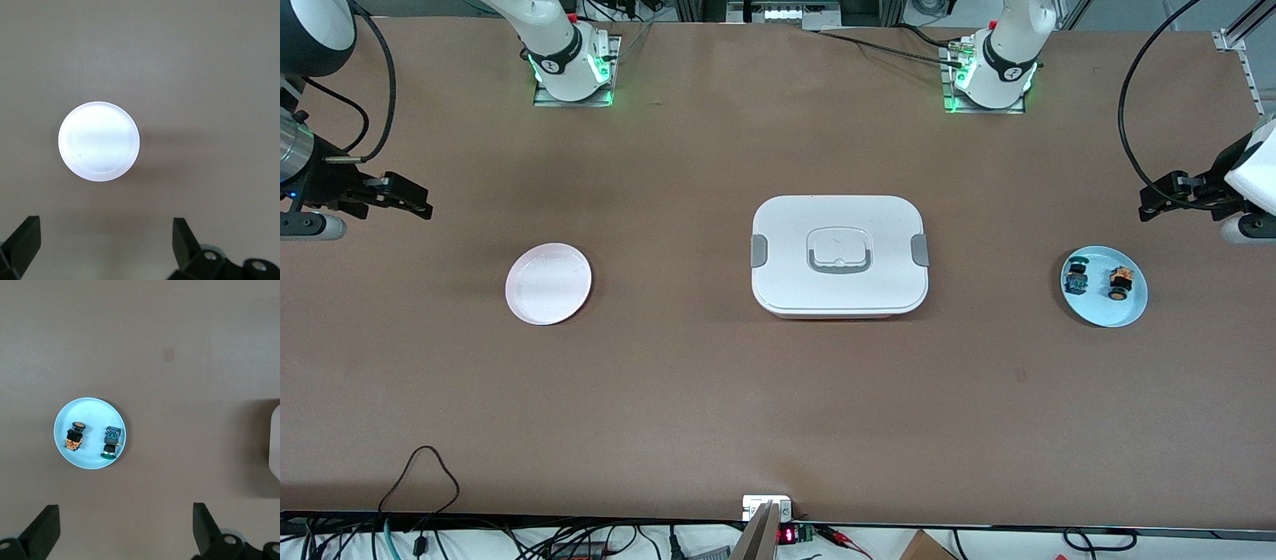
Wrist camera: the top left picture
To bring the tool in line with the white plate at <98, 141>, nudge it left.
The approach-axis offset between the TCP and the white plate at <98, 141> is 36.6 centimetres.
